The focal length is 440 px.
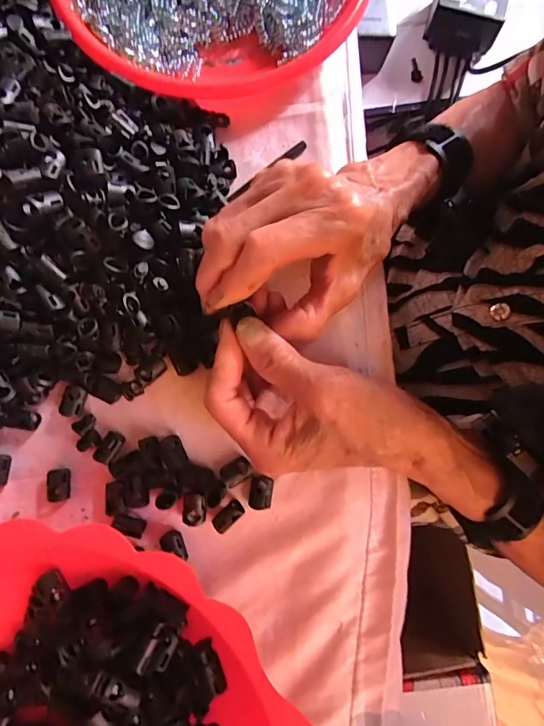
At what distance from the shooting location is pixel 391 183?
270mm

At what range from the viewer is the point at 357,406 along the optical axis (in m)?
0.209

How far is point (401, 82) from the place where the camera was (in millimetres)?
495

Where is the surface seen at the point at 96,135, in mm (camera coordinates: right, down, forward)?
(-108, -140, 266)

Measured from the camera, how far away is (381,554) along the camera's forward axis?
285 mm

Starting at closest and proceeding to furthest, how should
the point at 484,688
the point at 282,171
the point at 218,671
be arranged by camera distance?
the point at 282,171
the point at 218,671
the point at 484,688

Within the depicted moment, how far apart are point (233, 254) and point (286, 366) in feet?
0.198

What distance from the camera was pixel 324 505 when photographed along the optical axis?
27.7cm

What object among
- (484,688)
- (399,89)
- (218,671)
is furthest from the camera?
(484,688)

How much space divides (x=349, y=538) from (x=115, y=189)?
0.254 metres

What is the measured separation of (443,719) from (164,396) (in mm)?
580

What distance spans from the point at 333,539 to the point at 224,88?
0.300 metres

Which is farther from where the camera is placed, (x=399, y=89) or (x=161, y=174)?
(x=399, y=89)

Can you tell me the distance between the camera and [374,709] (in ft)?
0.876

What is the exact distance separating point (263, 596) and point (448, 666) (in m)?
0.436

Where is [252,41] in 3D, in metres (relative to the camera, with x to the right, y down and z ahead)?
(-0.015, -0.236, 0.316)

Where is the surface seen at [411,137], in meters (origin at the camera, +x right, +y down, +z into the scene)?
(0.099, -0.160, 0.307)

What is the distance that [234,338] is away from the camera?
23.0 cm

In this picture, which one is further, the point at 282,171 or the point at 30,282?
the point at 30,282

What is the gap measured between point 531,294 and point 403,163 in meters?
0.126

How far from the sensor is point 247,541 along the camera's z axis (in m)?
0.276

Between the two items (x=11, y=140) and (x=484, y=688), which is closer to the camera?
(x=11, y=140)

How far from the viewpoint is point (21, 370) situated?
270mm
